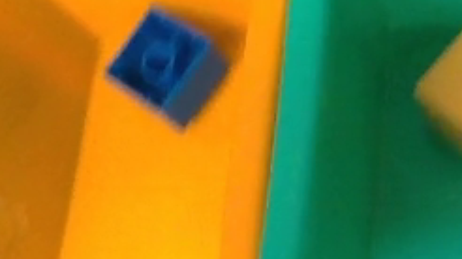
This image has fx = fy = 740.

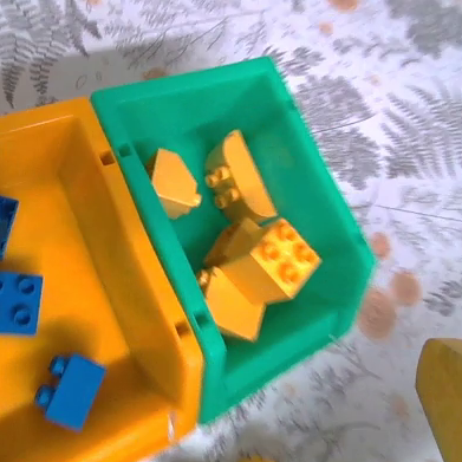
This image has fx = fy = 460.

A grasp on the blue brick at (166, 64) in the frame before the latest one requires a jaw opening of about 1.4 inches.
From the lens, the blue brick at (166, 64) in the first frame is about 10.6 inches away.
